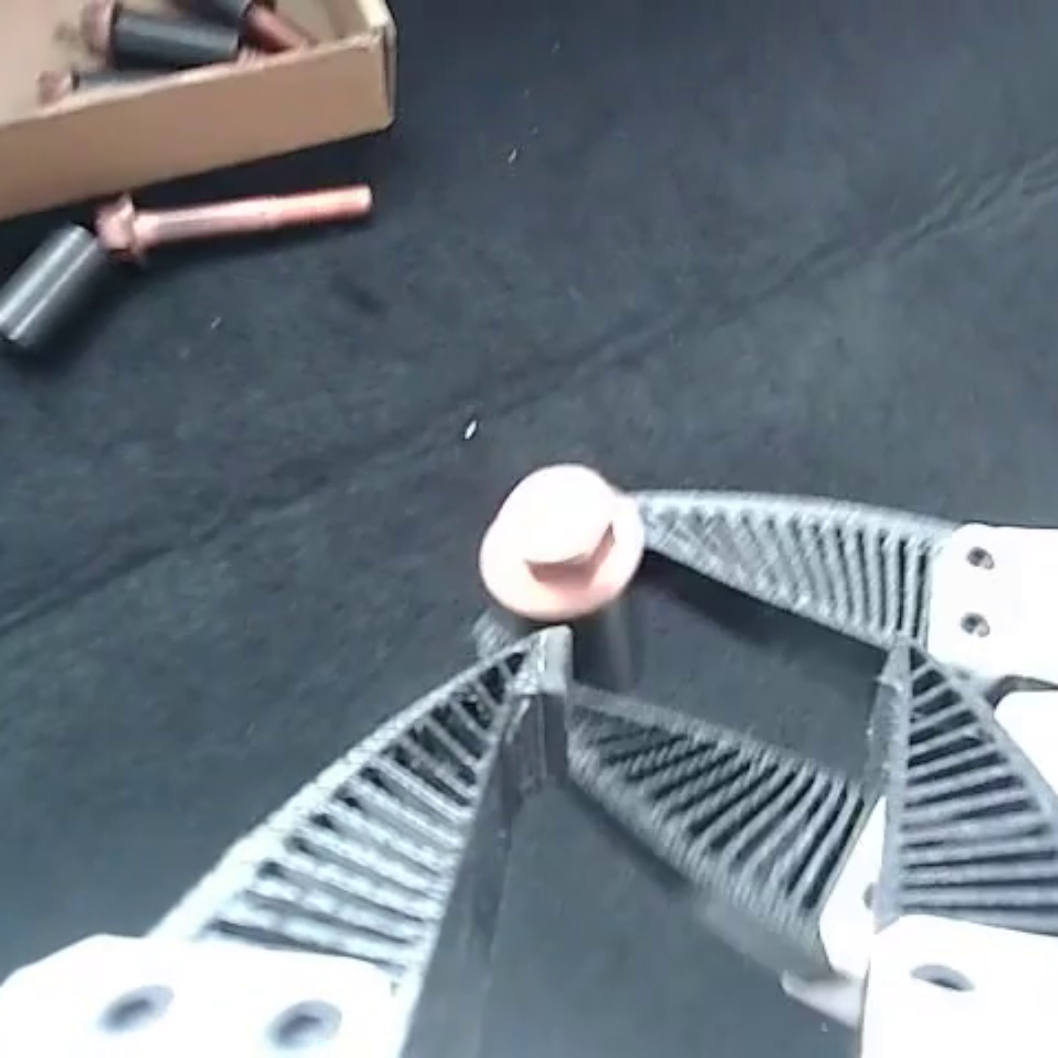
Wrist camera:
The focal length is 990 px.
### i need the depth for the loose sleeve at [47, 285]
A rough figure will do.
27 centimetres

